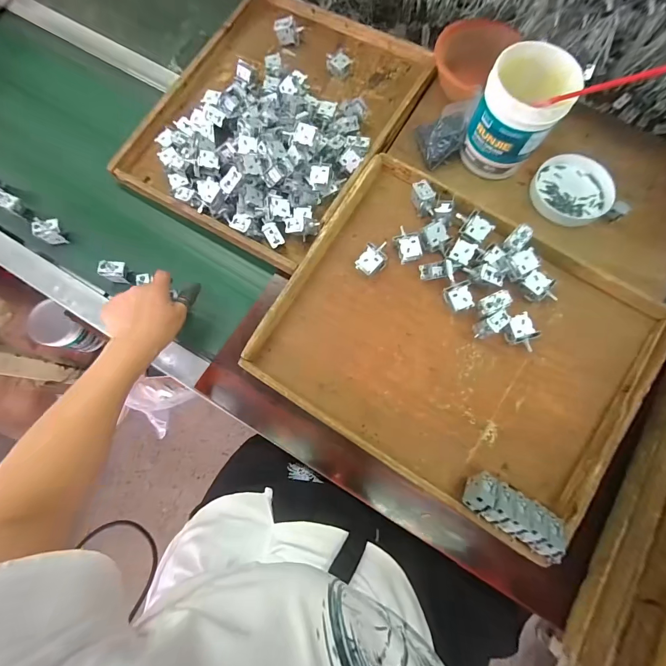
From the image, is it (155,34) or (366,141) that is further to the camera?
(155,34)

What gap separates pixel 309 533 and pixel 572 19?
140.8cm

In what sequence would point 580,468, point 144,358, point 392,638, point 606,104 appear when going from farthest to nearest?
point 606,104 → point 580,468 → point 144,358 → point 392,638

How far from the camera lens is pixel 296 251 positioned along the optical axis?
0.557 metres

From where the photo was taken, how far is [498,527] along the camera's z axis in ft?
1.389

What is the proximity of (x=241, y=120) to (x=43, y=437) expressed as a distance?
511 millimetres

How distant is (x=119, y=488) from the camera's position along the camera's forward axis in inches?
44.18

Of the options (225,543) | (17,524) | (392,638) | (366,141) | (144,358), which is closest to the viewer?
(392,638)

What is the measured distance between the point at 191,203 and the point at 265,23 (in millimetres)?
411

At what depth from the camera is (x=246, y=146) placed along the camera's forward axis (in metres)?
0.520

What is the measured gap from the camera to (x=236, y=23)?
0.618 metres

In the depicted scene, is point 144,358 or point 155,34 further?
point 155,34

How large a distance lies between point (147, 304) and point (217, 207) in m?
0.210

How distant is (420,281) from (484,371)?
0.549 ft

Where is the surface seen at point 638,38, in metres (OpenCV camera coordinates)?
(0.800, -0.770, 0.854)

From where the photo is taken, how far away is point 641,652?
0.343 m

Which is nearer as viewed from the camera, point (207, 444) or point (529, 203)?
point (529, 203)

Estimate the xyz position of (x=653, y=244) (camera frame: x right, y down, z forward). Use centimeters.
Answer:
(53.9, -15.0, 54.9)

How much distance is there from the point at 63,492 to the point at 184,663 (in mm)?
237

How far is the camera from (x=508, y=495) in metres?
0.439

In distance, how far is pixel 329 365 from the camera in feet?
1.692

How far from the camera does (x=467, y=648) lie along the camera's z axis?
17.12 inches

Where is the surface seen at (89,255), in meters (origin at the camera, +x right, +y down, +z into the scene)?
(-0.452, -0.144, 0.606)
